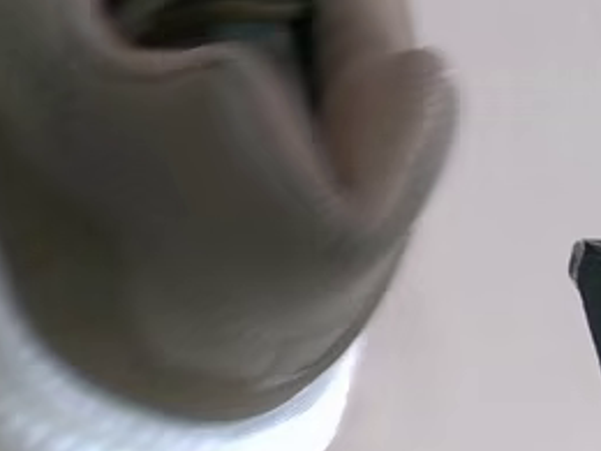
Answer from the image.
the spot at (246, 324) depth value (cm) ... 11.4
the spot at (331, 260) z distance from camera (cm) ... 10.1
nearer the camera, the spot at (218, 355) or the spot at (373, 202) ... spot at (373, 202)
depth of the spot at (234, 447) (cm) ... 15.6
